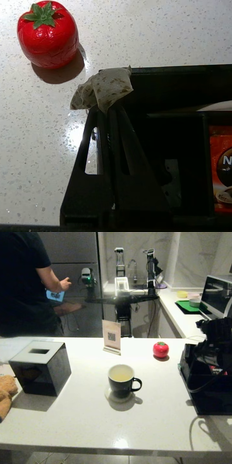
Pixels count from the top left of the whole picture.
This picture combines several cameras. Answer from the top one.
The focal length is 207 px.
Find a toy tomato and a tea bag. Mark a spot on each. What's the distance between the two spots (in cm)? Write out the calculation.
Toy tomato: at (48, 33), depth ≈ 22.5 cm
Tea bag: at (102, 88), depth ≈ 11.0 cm
Offset in the image plane ≈ 9.3 cm
Depth offset = 22.5 - 11.0 = 11.5 cm
Total distance = sqrt(offset in the image plane^2 + depth offset^2) = sqrt(9.3^2 + 11.5^2) = 14.8 cm
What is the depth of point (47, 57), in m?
0.24
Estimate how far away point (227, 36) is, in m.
0.27
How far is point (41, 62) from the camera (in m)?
0.24
